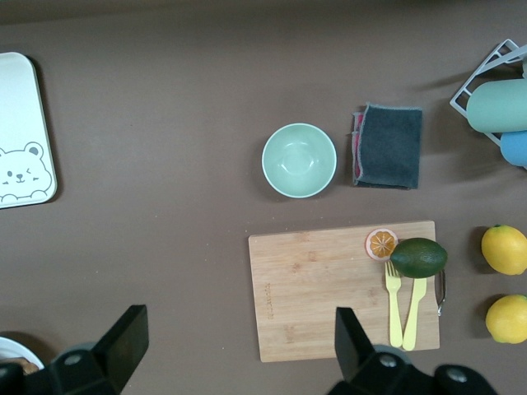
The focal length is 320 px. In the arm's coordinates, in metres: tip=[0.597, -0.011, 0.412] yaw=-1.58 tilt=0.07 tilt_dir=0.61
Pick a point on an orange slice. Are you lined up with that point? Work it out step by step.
Orange slice: at (381, 242)
Spot straight below the gripper: (266, 218)
Offset right in the image ≈ 0.202 m
Offset up in the image ≈ -0.043 m
Image right, in the arm's axes = (cos(yaw), sin(yaw)) = (cos(-1.58), sin(-1.58)) = (-0.009, -1.000)
Image up, in the arm's axes = (-sin(yaw), cos(yaw)) = (1.000, -0.009)
Move = offset right · image right + offset up · image up = 0.202 · (-0.009, -1.000) + (-0.043) · (1.000, -0.009) = (-0.045, -0.202) m
New position = tip + move = (0.597, -0.011) + (-0.045, -0.202) = (0.552, -0.213) m
Distance to move = √((-0.045)² + (-0.202)²) = 0.207 m
Lined up (within 0.02 m)? 0.207 ≥ 0.02, so no
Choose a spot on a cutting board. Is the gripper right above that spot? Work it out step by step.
Cutting board: at (308, 273)
Spot straight below the gripper: (266, 218)
Offset right in the image ≈ 0.074 m
Offset up in the image ≈ -0.099 m
Image right, in the arm's axes = (cos(yaw), sin(yaw)) = (cos(-1.58), sin(-1.58)) = (-0.009, -1.000)
Image up, in the arm's axes = (-sin(yaw), cos(yaw)) = (1.000, -0.009)
Move = offset right · image right + offset up · image up = 0.074 · (-0.009, -1.000) + (-0.099) · (1.000, -0.009) = (-0.100, -0.073) m
New position = tip + move = (0.597, -0.011) + (-0.100, -0.073) = (0.497, -0.084) m
Distance to move = √((-0.100)² + (-0.073)²) = 0.124 m
Lined up (within 0.02 m)? 0.124 ≥ 0.02, so no
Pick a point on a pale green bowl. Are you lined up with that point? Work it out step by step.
Pale green bowl: at (299, 156)
Spot straight below the gripper: (266, 218)
Offset right in the image ≈ 0.058 m
Offset up in the image ≈ 0.109 m
Image right, in the arm's axes = (cos(yaw), sin(yaw)) = (cos(-1.58), sin(-1.58)) = (-0.009, -1.000)
Image up, in the arm's axes = (-sin(yaw), cos(yaw)) = (1.000, -0.009)
Move = offset right · image right + offset up · image up = 0.058 · (-0.009, -1.000) + 0.109 · (1.000, -0.009) = (0.108, -0.059) m
New position = tip + move = (0.597, -0.011) + (0.108, -0.059) = (0.705, -0.070) m
Distance to move = √(0.108² + (-0.059)²) = 0.123 m
Lined up (within 0.02 m)? 0.123 ≥ 0.02, so no
